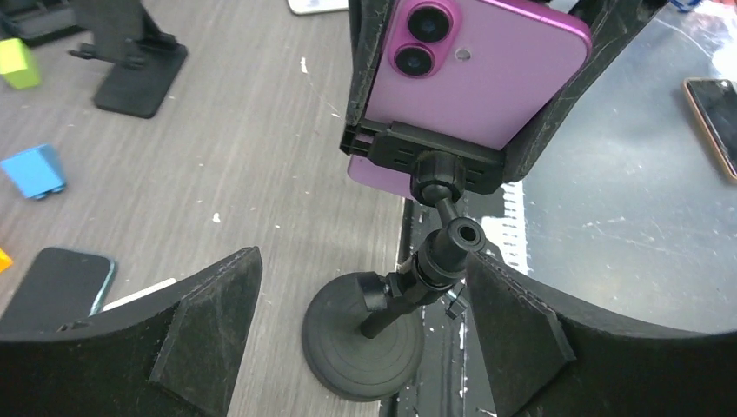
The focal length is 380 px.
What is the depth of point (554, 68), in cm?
13.4
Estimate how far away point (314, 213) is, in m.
0.40
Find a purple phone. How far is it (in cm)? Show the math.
Location: (482, 56)
Opposite edges: (384, 45), (561, 86)
Size in the image = √((561 - 384)² + (86 - 45)²) = 182 px
Actual size ≈ 6.9 cm
Depth = focal length · actual size / size in the image = 380 · 6.9 / 182 = 14.4 cm
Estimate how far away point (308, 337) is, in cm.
33.4
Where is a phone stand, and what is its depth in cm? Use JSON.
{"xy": [126, 32], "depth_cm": 37.7}
